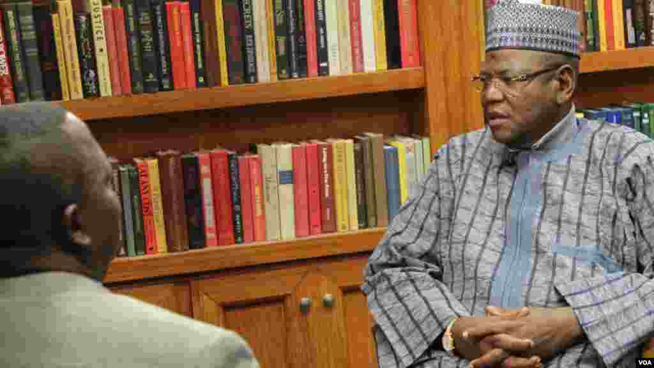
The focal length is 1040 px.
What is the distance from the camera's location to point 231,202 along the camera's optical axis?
2.89 m

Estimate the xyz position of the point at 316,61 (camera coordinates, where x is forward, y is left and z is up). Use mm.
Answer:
(2902, 29, 342)

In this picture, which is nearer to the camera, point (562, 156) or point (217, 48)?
point (562, 156)

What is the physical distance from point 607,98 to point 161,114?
1406 millimetres

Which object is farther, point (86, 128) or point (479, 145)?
point (479, 145)

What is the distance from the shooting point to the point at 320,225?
2.95 metres

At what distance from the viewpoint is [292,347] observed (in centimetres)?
294

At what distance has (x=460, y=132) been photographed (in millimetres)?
3008

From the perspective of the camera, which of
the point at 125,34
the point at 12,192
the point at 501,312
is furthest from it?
the point at 125,34

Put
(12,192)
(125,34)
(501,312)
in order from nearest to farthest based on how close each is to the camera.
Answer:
(12,192) → (501,312) → (125,34)

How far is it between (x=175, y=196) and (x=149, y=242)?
5.8 inches

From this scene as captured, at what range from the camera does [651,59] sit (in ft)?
10.1

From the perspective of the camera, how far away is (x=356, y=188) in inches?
116

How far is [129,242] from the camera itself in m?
2.85

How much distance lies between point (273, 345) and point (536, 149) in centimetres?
99

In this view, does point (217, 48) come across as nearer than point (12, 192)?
No

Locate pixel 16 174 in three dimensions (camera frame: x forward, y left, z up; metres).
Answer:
(1.09, 0.33, 0.01)

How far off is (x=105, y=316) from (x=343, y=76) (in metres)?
1.89

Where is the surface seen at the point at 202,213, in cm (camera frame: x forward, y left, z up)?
(288, 34, -8)

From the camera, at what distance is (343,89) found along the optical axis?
2.92 meters

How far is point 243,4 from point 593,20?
103 centimetres

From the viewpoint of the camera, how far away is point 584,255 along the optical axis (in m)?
2.23

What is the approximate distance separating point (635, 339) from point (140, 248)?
4.47ft
